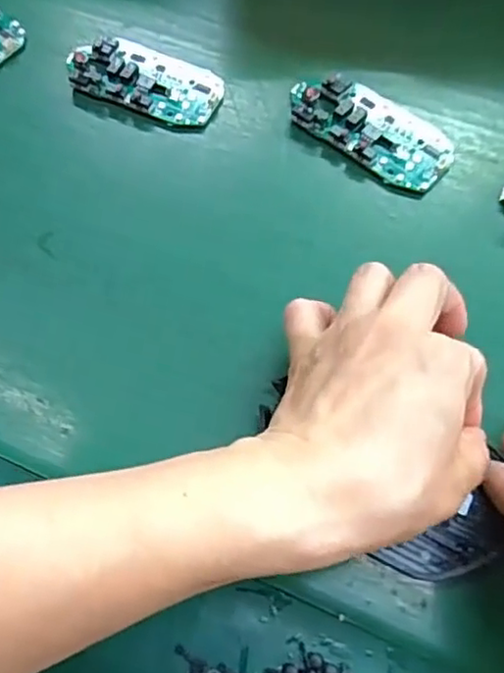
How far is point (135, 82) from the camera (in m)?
0.370
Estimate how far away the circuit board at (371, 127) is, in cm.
35.6
